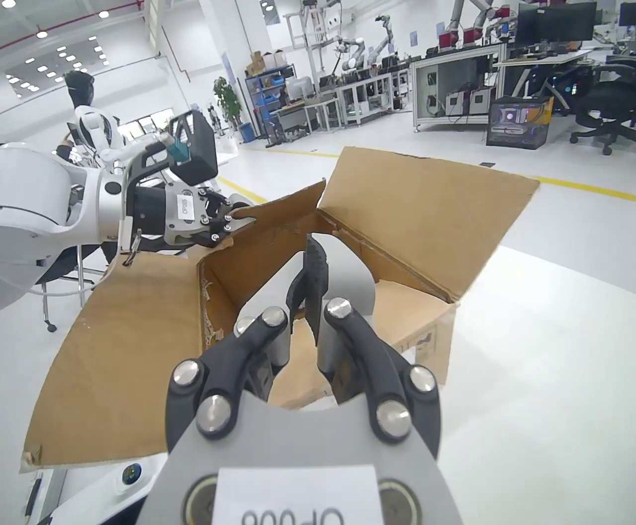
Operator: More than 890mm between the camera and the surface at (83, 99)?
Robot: Yes.
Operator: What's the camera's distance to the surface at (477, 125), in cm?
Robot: Approx. 293cm.
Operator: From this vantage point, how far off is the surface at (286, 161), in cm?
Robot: Approx. 399cm.
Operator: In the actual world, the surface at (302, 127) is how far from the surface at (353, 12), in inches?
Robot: Approx. 120in.
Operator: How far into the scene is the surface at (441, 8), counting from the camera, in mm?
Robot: Approx. 4164mm.
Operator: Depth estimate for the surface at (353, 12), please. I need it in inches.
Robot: Approx. 205in.
